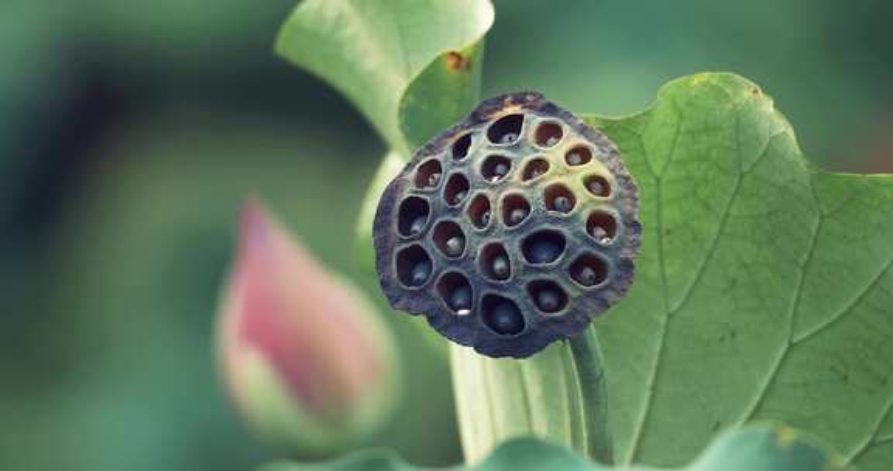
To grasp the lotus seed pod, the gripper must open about 100 mm.
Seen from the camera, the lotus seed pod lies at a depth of 1026 mm.
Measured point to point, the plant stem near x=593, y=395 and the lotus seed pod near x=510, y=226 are 86 mm apart.
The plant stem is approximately 10 mm in width.
